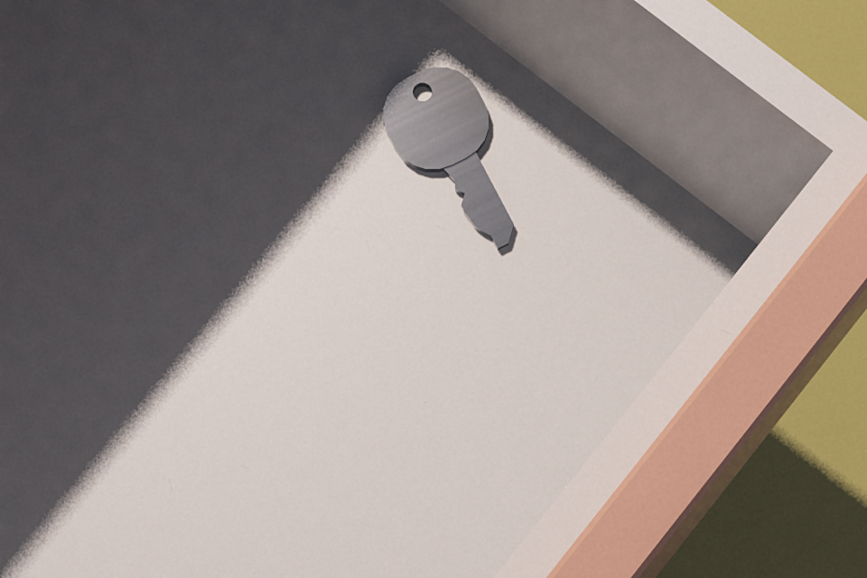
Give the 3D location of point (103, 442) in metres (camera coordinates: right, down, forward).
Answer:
(-0.067, 0.031, 0.640)

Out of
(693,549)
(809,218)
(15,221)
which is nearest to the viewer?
(809,218)

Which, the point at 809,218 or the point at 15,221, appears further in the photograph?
the point at 15,221

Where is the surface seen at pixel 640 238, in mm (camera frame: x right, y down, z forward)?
(43, -10, 649)

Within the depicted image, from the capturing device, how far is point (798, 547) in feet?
2.544

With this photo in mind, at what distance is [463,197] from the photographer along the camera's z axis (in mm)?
648

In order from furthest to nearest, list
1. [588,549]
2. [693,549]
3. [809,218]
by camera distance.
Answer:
[693,549] → [809,218] → [588,549]

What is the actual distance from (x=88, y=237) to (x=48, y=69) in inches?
1.47

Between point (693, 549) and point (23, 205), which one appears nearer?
point (23, 205)

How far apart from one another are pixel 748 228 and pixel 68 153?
0.141 m

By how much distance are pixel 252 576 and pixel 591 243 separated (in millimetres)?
97

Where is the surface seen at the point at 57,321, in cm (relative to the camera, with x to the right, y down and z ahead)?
(-7.7, 0.7, 64.5)

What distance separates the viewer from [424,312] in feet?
2.118

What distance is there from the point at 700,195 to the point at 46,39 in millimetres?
140

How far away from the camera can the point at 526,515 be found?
63.7 cm

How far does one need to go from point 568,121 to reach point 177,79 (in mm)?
82

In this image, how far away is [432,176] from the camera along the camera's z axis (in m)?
0.651

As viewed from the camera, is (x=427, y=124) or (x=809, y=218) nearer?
(x=809, y=218)

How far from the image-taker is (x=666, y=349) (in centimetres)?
64.4

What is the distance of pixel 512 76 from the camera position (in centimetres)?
65.6

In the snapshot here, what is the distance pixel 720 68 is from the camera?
0.563 m

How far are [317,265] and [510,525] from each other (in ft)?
0.219

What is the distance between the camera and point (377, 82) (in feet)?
2.151
